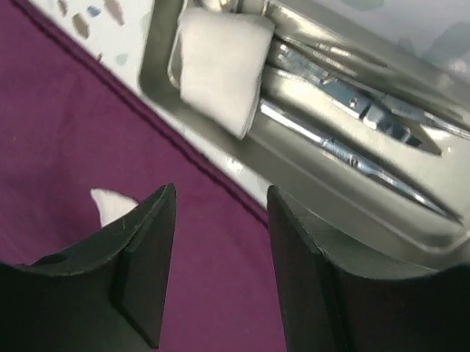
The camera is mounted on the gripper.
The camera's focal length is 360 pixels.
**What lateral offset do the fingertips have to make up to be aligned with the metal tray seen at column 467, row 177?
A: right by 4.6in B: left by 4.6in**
A: right by 4.6in

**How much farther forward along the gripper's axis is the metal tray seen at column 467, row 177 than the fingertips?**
0.6in

